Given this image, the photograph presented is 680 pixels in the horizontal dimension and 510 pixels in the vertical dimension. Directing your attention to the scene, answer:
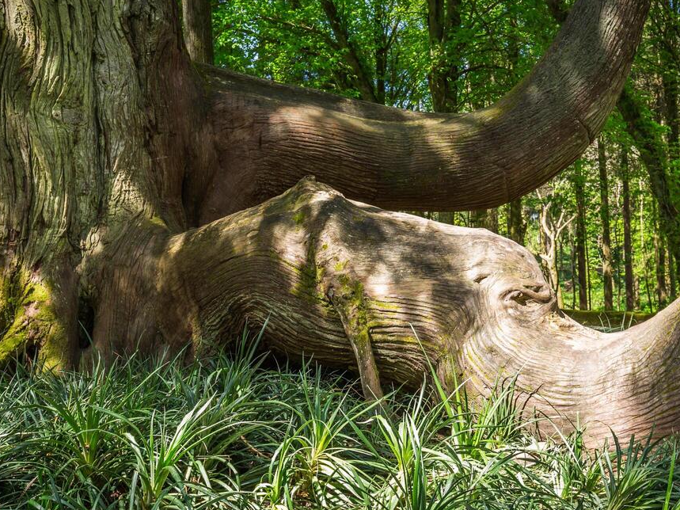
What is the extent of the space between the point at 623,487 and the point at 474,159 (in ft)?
11.0

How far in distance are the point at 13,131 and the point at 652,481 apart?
4.30 metres

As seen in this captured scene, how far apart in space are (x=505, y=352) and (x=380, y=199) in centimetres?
260

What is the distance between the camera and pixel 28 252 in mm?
4664

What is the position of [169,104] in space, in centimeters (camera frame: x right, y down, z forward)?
(-118, -104, 505)

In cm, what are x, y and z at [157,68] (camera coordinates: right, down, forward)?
(-124, -126, 498)

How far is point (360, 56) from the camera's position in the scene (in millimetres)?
13704

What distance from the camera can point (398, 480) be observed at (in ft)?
8.21

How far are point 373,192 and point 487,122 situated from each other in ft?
3.32

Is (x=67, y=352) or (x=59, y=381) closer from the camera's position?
(x=59, y=381)

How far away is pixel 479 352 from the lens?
131 inches

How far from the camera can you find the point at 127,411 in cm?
296

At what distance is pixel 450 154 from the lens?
5433 millimetres

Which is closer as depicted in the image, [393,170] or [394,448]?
[394,448]

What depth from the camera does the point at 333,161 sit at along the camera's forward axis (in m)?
5.38

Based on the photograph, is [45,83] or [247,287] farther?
[45,83]

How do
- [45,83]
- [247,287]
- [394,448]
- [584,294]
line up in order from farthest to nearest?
[584,294] > [45,83] > [247,287] > [394,448]

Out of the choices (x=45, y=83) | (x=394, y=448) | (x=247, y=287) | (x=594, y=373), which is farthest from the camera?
(x=45, y=83)

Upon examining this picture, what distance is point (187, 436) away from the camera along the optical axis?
106 inches

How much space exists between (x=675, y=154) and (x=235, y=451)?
9.89m

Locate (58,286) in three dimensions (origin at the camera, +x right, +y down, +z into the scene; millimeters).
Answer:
(-1783, 202, 4573)

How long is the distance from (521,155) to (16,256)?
363 cm

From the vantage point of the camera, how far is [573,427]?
10.1 ft
